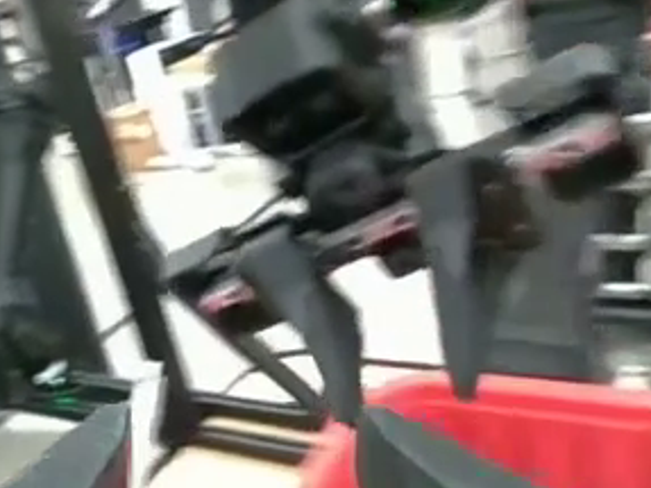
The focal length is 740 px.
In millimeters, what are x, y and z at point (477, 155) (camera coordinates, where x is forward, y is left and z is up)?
(274, -50, 30)

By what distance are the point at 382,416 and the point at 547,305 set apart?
483 millimetres

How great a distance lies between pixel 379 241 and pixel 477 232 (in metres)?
0.039

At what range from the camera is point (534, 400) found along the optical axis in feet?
1.369

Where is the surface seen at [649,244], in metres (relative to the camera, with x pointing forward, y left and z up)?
(2.120, -0.818, -0.008)

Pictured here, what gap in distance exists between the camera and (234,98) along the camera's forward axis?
27.1 cm

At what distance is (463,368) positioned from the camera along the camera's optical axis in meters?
0.261

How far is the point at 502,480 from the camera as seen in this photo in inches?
3.24

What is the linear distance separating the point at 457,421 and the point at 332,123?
0.216 meters

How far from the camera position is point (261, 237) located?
11.95 inches

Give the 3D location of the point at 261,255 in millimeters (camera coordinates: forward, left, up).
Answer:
(296, 26, -5)

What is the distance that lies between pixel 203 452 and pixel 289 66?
1.936 feet

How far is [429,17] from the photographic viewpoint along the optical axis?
37.6cm

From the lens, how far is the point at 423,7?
1.220 feet

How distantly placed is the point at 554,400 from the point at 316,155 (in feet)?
0.672

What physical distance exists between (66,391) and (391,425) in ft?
2.837

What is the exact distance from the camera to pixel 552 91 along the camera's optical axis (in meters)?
0.267

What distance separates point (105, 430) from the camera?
0.288 ft
